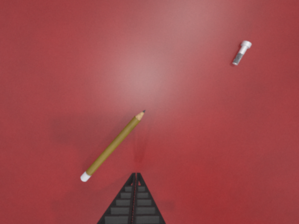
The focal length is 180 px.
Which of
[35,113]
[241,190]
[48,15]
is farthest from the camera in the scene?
[241,190]

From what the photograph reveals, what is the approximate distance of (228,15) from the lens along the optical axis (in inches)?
5.96

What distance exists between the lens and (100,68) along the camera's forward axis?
0.532 feet

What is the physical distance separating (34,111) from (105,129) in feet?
0.23

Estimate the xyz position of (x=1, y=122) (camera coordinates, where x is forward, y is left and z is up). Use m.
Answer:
(0.175, 0.145, -0.010)

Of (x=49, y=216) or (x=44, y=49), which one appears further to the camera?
(x=49, y=216)

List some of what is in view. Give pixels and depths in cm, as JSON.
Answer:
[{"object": "bolt", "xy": [241, 52], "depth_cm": 15.3}, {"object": "pen", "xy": [112, 146], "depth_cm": 17.3}]

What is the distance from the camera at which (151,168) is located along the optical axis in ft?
0.62

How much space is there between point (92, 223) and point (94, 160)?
0.08 metres

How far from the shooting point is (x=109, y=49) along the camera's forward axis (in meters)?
0.16

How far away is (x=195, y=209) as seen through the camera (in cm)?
20.1

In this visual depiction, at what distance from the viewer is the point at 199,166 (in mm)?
187

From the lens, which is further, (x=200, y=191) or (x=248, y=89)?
(x=200, y=191)

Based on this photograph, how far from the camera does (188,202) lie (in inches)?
7.81

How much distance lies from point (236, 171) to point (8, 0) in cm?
26.3

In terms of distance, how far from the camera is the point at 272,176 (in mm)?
190

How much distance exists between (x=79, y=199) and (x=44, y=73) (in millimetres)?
137

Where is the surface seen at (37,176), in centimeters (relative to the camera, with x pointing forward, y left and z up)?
(19.0, 11.9, -6.8)
